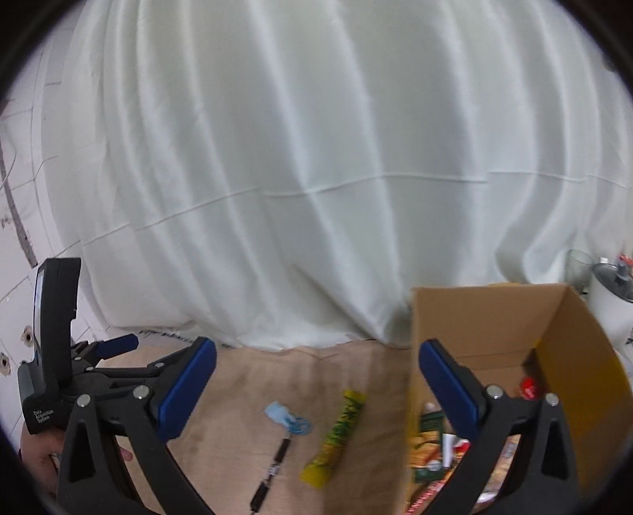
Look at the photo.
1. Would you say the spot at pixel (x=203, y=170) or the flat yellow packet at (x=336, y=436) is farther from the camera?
the spot at pixel (x=203, y=170)
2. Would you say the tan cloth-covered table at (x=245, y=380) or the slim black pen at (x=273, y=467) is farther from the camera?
the tan cloth-covered table
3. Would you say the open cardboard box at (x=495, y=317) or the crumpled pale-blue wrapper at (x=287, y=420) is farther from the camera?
the crumpled pale-blue wrapper
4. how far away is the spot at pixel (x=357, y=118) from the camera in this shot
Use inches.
about 9.9 in
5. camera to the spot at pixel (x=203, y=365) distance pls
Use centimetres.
about 9.3 cm
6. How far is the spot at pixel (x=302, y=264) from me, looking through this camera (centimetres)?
about 33.9 cm
